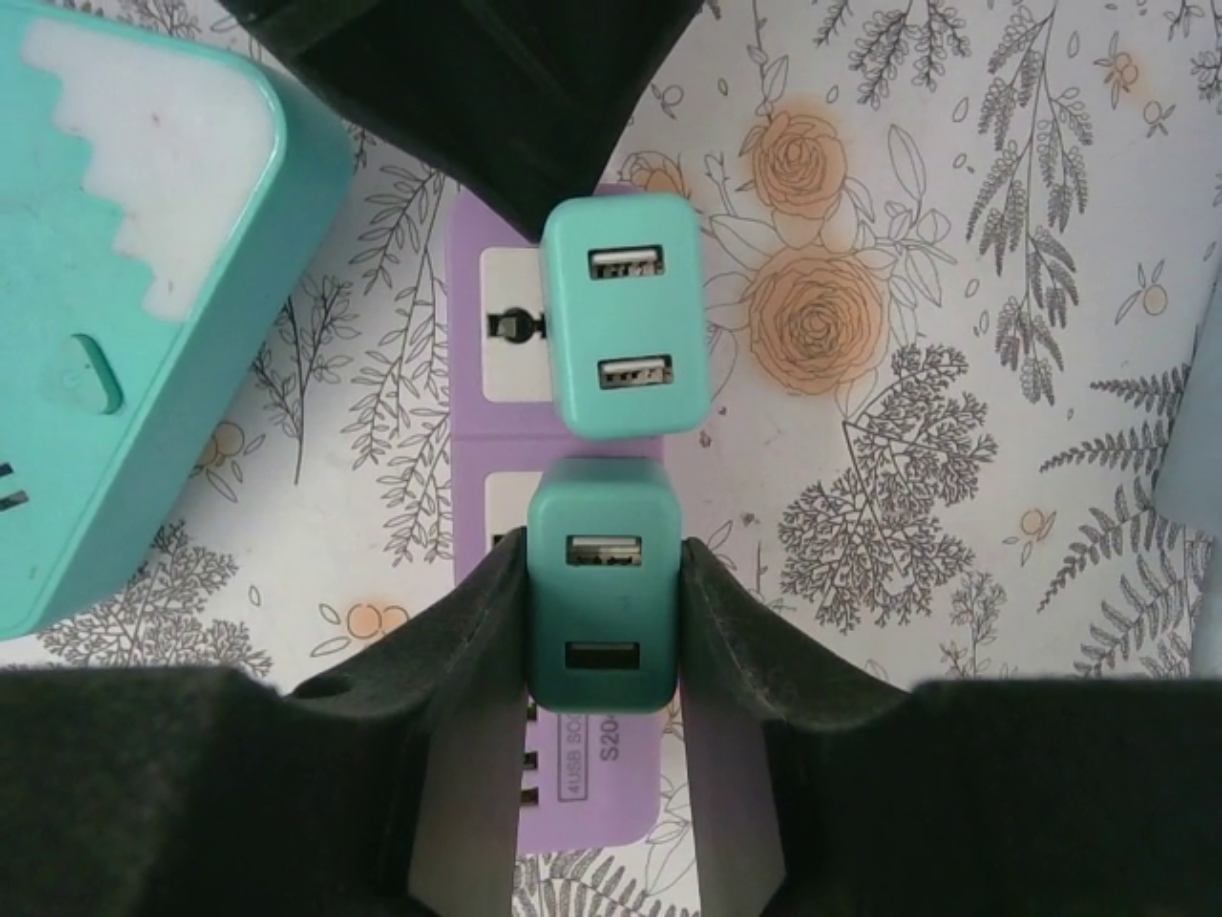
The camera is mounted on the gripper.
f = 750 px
Turn the image a quarter turn counterclockwise. Which of the teal USB plug located at x=621, y=256 or the purple socket strip located at x=596, y=774 would then be further right? -> The purple socket strip
Suppose a radar at the camera lens pinged once. Would the echo off the teal USB plug located at x=621, y=256 arrive after the echo off the purple socket strip located at x=596, y=774? -> No
If a grayscale depth render shows close things white and distant things black, which would be whiter, the purple socket strip located at x=596, y=774 or the teal USB plug located at x=621, y=256? -> The teal USB plug
